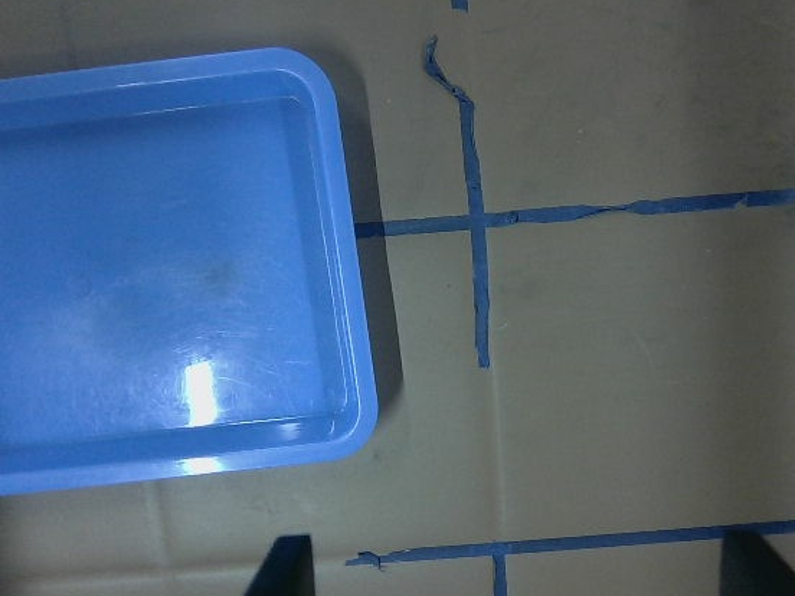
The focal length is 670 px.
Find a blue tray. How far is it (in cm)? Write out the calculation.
Pixel: (173, 246)
Edge pixels: (147, 62), (191, 474)
Size in the image = sqrt((191 - 147)^2 + (474 - 62)^2) = 414 px
Actual size ≈ 26.6 cm
Distance from the camera = focal length * actual size / size in the image = 670 * 26.6 / 414 = 43.0 cm
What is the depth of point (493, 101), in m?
0.439
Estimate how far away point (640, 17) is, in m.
0.430
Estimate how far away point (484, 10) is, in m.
0.429
